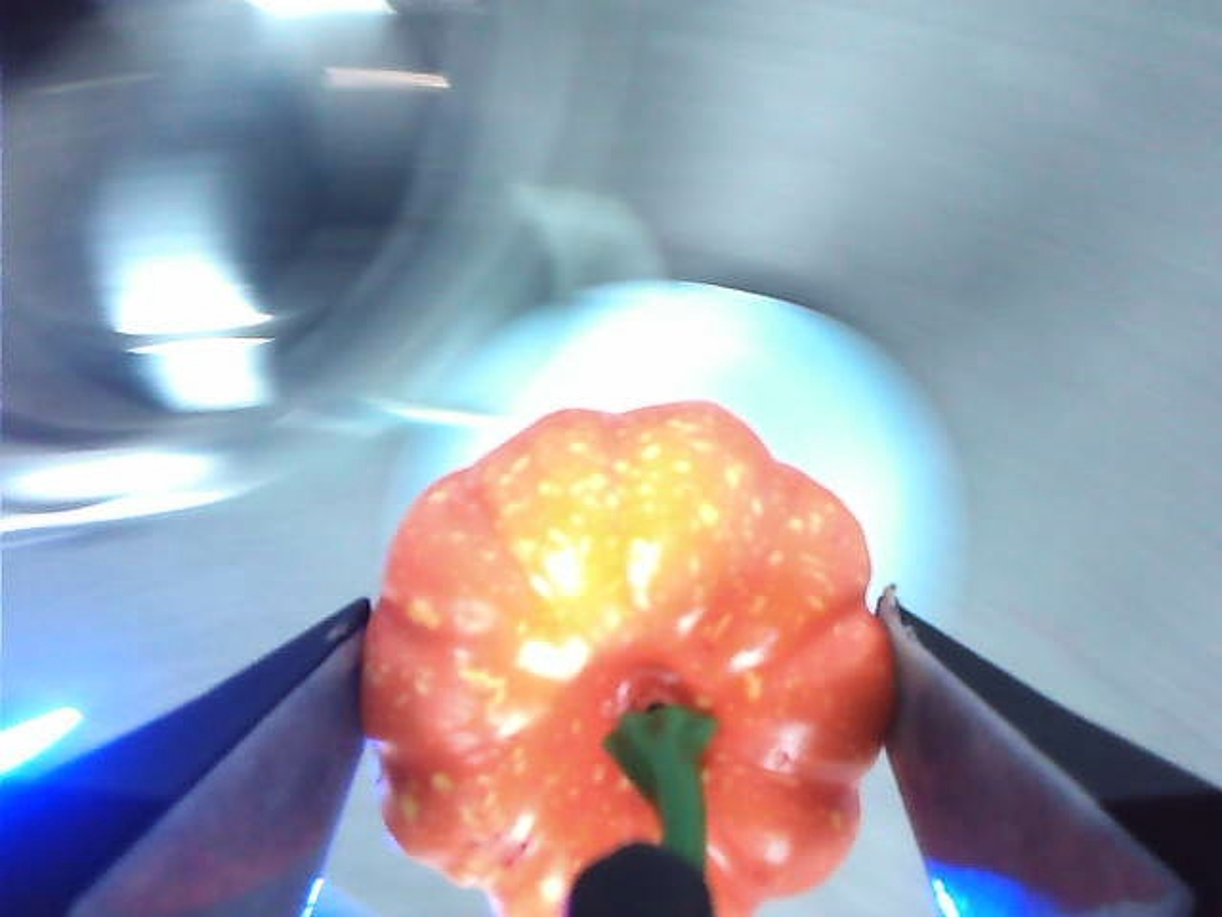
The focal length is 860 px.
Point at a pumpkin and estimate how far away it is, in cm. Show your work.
Location: (631, 639)
Endpoints: (365, 659), (888, 659)
Size in pixels = 888 − 365 = 523 px
Actual size ≈ 7.2 cm
Distance from the camera = focal length × actual size / size in pixels = 860 × 7.2 / 523 = 11.8 cm
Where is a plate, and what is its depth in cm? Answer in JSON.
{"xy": [862, 411], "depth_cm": 35.2}
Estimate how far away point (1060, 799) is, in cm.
9.2
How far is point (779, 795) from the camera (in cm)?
11.6
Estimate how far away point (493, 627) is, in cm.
10.9
